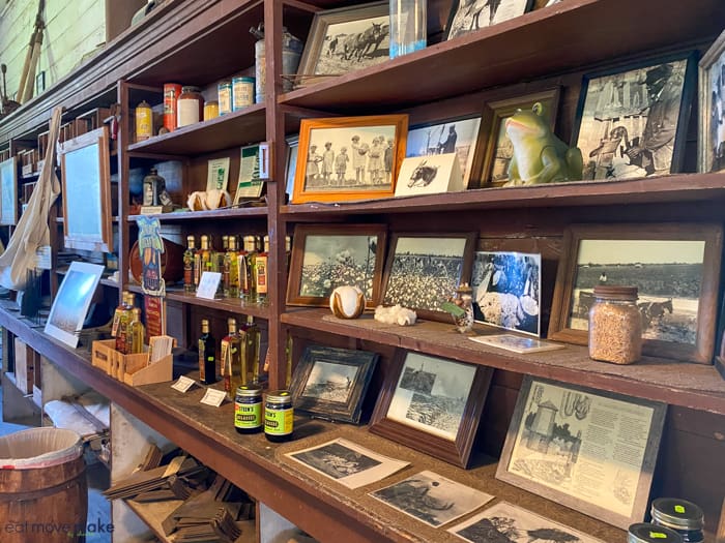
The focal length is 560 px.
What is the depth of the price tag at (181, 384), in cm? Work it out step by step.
Edge pixels: (170, 387), (195, 382)
Physical size ~ 9.3 cm
Size in the image = sqrt((195 - 170)**2 + (387 - 382)**2) = 25 px
Distance = focal length * physical size / size in the image = 560 * 9.3 / 25 = 208.3 cm
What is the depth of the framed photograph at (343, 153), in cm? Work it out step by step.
Edge pixels: (296, 158), (404, 158)
Physical size ~ 31.1 cm
Size in the image = 404 - 296 = 108 px
Distance = focal length * physical size / size in the image = 560 * 31.1 / 108 = 161.3 cm
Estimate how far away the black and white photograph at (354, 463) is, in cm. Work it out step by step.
Edge pixels: (284, 454), (409, 464)
Physical size ~ 29.8 cm
Size in the image = sqrt((409 - 284)**2 + (464 - 454)**2) = 125 px
Distance = focal length * physical size / size in the image = 560 * 29.8 / 125 = 133.5 cm
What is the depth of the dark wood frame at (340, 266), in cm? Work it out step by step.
Edge pixels: (289, 264), (384, 264)
Physical size ~ 29.3 cm
Size in the image = 384 - 289 = 95 px
Distance = focal length * physical size / size in the image = 560 * 29.3 / 95 = 172.7 cm
